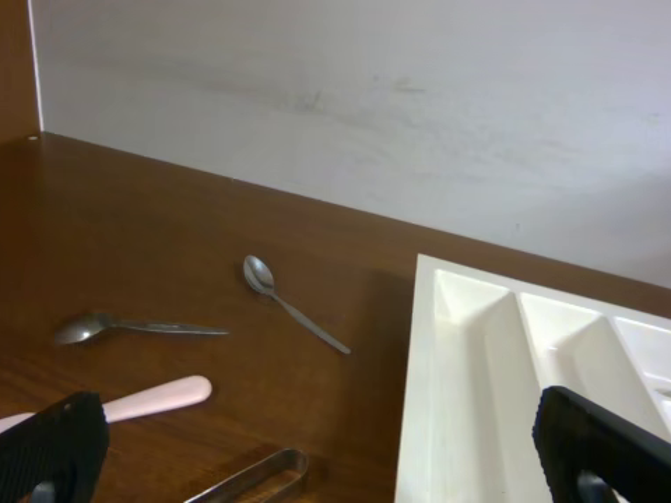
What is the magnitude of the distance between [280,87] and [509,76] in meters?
0.278

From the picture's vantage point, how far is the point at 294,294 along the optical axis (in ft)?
1.420

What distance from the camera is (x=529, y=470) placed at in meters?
0.288

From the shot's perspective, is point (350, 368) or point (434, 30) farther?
point (434, 30)

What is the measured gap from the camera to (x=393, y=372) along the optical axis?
0.365 metres

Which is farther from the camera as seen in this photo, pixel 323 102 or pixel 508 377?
pixel 323 102

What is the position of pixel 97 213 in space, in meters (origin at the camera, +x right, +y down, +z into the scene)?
(-0.265, -0.043, 0.495)

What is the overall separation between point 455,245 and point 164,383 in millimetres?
403

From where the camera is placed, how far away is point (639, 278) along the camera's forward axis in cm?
60.2

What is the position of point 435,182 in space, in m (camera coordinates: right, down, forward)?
(0.130, -0.090, 0.597)

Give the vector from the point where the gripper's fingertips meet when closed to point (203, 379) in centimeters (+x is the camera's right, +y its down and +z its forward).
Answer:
(-8.8, 5.4, 21.4)

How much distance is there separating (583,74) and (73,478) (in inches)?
23.33

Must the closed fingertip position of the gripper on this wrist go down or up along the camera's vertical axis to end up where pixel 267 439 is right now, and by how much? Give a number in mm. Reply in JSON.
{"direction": "down", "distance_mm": 87}

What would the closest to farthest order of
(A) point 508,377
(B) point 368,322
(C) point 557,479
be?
(C) point 557,479
(A) point 508,377
(B) point 368,322

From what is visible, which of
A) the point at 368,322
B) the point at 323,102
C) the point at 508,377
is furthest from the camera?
the point at 323,102

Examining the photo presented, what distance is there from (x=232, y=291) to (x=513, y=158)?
380 mm

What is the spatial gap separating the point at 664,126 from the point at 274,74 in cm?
46.3

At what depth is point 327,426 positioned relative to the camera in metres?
0.307

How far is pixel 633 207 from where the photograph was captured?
563mm

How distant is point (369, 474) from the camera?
0.281 metres

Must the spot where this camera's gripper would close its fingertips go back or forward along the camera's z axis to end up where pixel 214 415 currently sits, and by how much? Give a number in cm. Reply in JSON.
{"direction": "forward", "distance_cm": 20.2}

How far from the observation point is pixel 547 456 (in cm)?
9.2

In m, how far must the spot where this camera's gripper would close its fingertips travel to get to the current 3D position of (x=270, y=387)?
0.245

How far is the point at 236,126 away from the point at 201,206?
0.430 feet

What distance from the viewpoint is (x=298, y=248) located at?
50.9 centimetres

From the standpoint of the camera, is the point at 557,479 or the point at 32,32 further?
the point at 32,32

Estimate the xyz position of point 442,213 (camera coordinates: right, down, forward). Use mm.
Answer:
(143, -52, 613)
